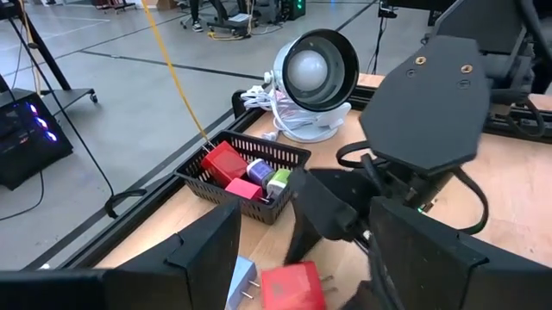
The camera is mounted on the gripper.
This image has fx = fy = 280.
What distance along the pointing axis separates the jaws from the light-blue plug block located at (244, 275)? The light-blue plug block located at (244, 275): 12.3 cm.
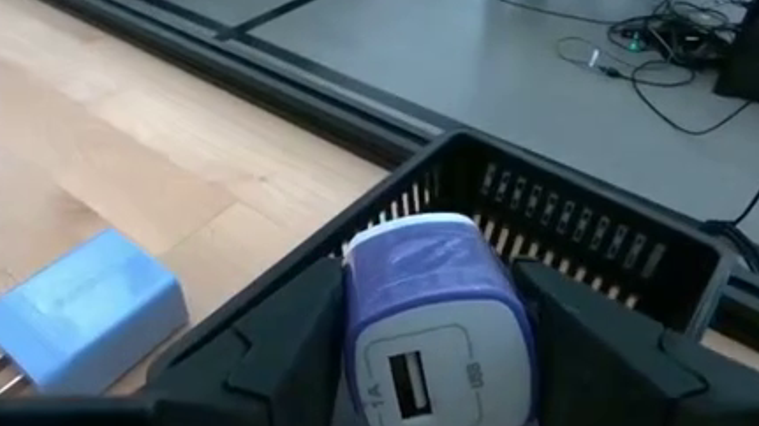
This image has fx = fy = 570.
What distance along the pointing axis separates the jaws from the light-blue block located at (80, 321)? The light-blue block located at (80, 321): 7.0 cm.
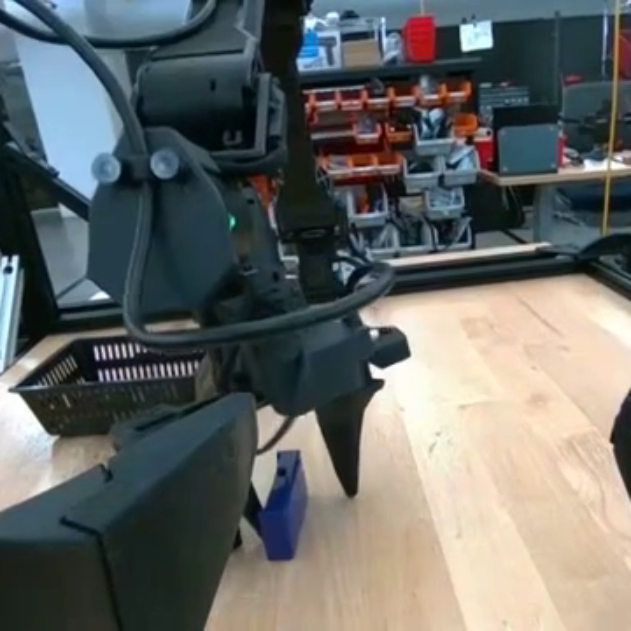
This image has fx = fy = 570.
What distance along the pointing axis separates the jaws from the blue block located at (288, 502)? The blue block located at (288, 502): 17.7 cm.
